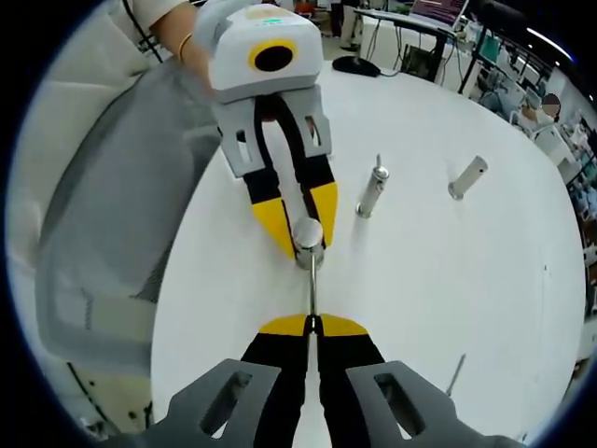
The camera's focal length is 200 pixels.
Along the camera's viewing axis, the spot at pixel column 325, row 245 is 147 mm out.
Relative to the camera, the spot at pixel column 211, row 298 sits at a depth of 165 mm.
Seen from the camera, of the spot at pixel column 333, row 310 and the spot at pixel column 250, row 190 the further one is the spot at pixel column 333, row 310.
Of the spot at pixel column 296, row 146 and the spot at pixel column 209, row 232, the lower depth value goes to the spot at pixel column 296, row 146.
